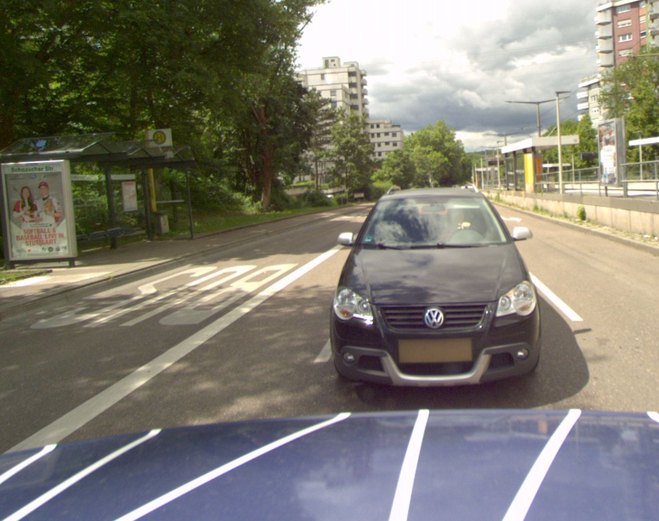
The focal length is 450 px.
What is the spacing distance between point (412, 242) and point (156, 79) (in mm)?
11552

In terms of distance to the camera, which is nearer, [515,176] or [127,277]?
[127,277]

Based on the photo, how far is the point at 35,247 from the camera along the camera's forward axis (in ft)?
34.9

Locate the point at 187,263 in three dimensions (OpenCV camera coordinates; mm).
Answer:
(-2993, -39, 11058)

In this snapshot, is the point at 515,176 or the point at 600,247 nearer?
the point at 600,247

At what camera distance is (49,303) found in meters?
7.82

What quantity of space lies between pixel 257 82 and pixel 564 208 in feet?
60.3

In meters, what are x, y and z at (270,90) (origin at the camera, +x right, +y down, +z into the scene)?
(-3.35, -10.23, 27.00)

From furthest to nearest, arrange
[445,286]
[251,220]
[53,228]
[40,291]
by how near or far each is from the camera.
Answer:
1. [251,220]
2. [53,228]
3. [40,291]
4. [445,286]

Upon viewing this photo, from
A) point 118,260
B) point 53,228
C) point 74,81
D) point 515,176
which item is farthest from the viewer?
point 515,176

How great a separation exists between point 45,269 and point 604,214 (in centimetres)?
1351

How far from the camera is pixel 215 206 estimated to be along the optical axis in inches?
1075

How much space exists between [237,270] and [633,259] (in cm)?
821

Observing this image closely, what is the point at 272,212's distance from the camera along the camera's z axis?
2913 cm

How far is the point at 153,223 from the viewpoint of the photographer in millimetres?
17773

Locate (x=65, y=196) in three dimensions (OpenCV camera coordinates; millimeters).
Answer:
(-5152, -1410, 10356)

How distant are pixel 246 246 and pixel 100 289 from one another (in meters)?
5.42

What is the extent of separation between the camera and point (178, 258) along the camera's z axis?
11.6m

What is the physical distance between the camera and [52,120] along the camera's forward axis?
53.6 feet

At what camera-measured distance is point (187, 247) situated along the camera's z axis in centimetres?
1384

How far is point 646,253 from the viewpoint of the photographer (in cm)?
799

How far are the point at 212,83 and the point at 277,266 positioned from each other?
7489 mm

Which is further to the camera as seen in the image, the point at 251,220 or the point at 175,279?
the point at 251,220
